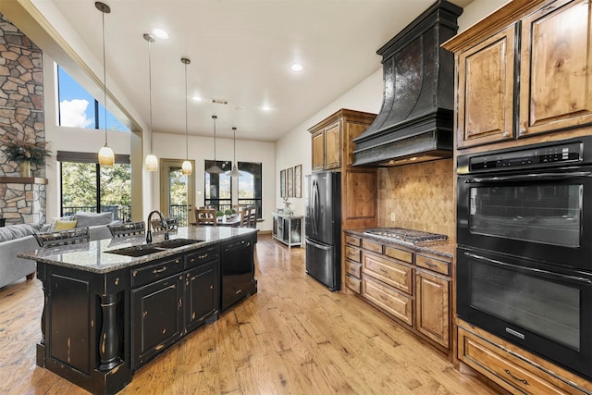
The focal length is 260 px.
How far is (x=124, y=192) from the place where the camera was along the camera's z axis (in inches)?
317

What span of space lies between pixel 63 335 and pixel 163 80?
3.76 m

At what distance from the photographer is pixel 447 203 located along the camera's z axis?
2818 millimetres

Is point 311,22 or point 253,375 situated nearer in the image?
point 253,375

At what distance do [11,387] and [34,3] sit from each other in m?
3.04

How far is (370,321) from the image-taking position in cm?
288

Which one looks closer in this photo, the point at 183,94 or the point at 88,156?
the point at 183,94

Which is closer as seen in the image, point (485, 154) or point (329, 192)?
point (485, 154)

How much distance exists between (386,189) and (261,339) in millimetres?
2533

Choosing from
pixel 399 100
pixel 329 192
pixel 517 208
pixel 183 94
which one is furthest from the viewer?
pixel 183 94

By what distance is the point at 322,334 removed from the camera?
2.60m

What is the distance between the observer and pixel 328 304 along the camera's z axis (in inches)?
130

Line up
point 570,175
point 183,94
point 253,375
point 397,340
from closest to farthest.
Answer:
point 570,175 → point 253,375 → point 397,340 → point 183,94

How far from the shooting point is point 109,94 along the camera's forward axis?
13.3ft

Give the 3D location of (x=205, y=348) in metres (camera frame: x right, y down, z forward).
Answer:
(-0.82, 1.38, 2.38)

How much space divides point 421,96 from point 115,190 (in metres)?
8.64

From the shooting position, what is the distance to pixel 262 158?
8953mm

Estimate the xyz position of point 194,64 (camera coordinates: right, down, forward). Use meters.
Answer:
(-1.45, -1.91, 3.73)

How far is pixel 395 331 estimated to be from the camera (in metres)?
2.66

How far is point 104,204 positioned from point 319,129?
724 cm

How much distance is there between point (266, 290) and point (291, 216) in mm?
2823

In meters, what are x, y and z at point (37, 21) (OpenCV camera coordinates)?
(-2.24, -1.52, 2.26)

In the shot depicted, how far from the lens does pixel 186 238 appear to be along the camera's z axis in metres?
2.83
